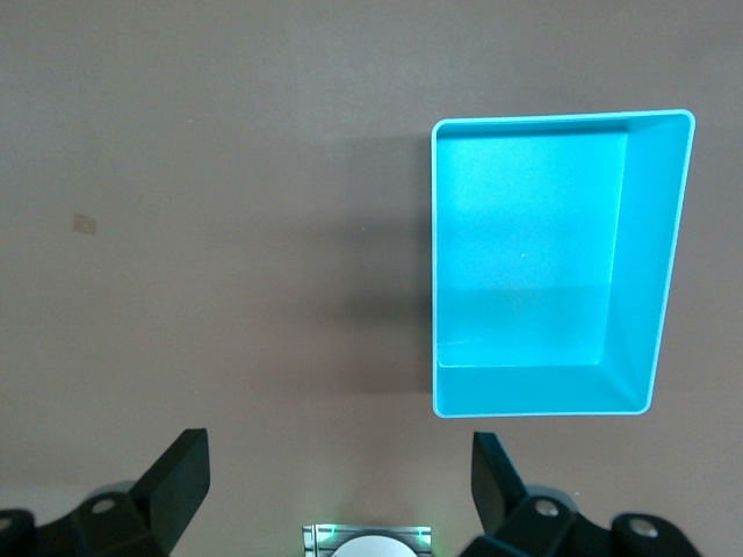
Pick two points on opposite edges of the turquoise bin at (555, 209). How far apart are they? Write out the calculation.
Physical size ≈ 25.3 cm
Edge pixels: (432, 264), (671, 262)
Size in pixels = √((671 − 432)² + (264 − 262)²) = 239 px
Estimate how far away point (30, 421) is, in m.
0.654
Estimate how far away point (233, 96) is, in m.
0.515
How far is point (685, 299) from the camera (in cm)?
56.0
